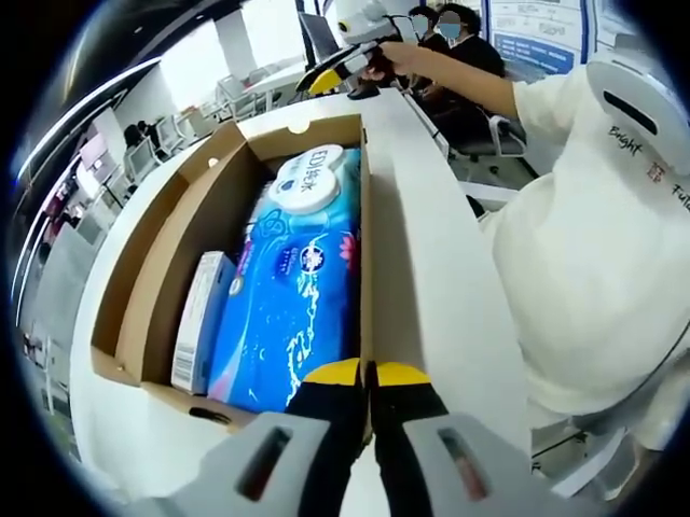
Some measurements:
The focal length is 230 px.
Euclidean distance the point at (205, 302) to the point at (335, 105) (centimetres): 59.1
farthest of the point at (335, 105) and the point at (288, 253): point at (335, 105)
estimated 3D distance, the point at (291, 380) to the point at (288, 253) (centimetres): 8.7
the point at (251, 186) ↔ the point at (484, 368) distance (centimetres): 31.3
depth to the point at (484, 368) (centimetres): 14.6
